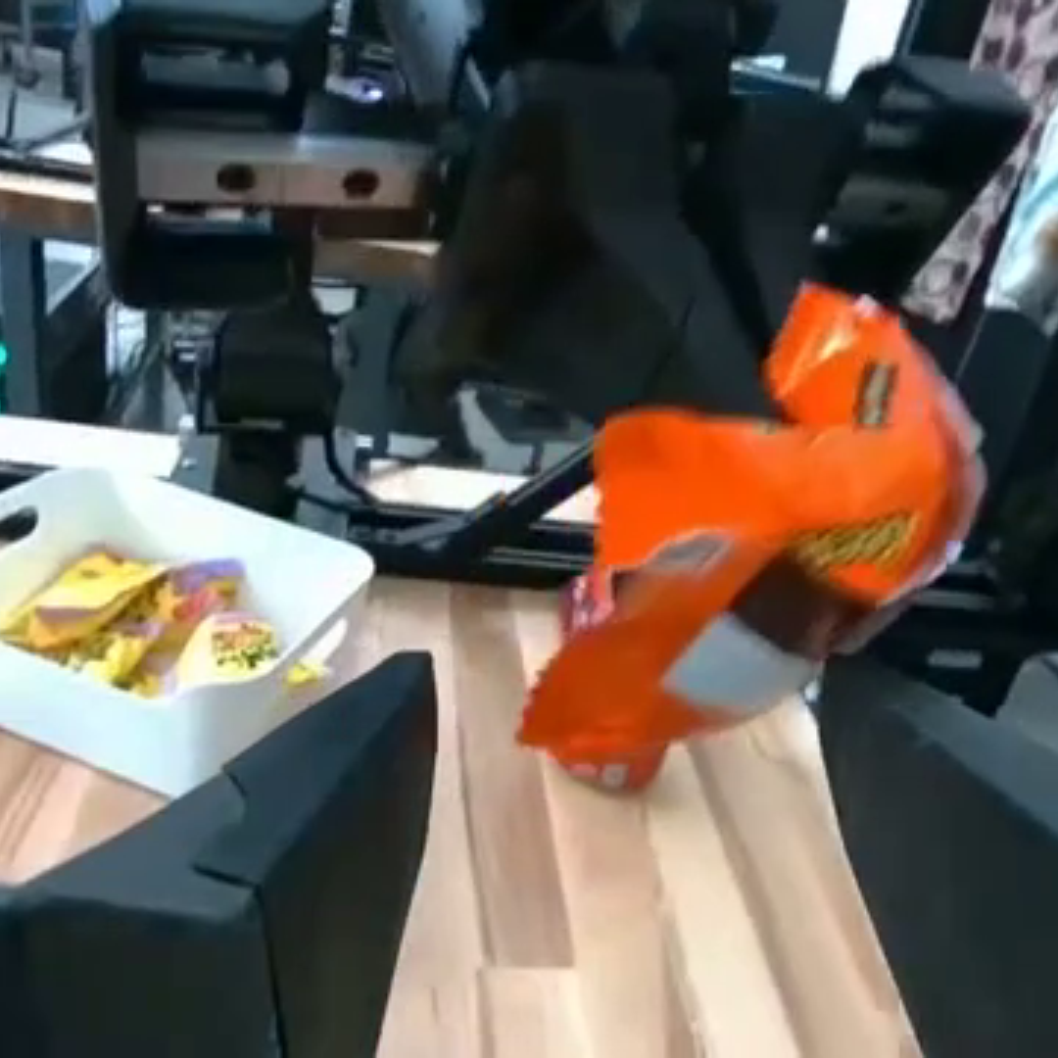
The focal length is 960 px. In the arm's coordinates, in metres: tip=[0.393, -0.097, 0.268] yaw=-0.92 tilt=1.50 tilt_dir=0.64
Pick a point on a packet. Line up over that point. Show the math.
Packet: at (765, 545)
Going straight down, the gripper lands: below the image
Error right in the image ≈ 0.012 m
Error up in the image ≈ 0.011 m
Image right, in the arm's axes = (cos(yaw), sin(yaw)) = (cos(-0.92), sin(-0.92)) = (0.606, -0.796)
Image up, in the arm's axes = (-sin(yaw), cos(yaw)) = (0.796, 0.606)
Move = error right * image right + error up * image up = 0.012 * (0.606, -0.796) + 0.011 * (0.796, 0.606) = (0.016, -0.003) m
Target = tip + move = (0.393, -0.097) + (0.016, -0.003) = (0.409, -0.100) m
Length of the move = sqrt(0.016^2 + (-0.003)^2) = 0.016 m
Lined up to begin with (within 0.02 m)? 0.016 < 0.02, so yes
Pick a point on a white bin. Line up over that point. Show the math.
White bin: at (136, 636)
Going straight down, the gripper lands: below the image
Error right in the image ≈ -0.190 m
Error up in the image ≈ 0.335 m
Image right, in the arm's axes = (cos(yaw), sin(yaw)) = (cos(-0.92), sin(-0.92)) = (0.606, -0.796)
Image up, in the arm's axes = (-sin(yaw), cos(yaw)) = (0.796, 0.606)
Move = error right * image right + error up * image up = -0.190 * (0.606, -0.796) + 0.335 * (0.796, 0.606) = (0.152, 0.354) m
Target = tip + move = (0.393, -0.097) + (0.152, 0.354) = (0.545, 0.257) m
Length of the move = sqrt(0.152^2 + 0.354^2) = 0.385 m
Lined up to begin with (within 0.02 m)? 0.385 >= 0.02, so no
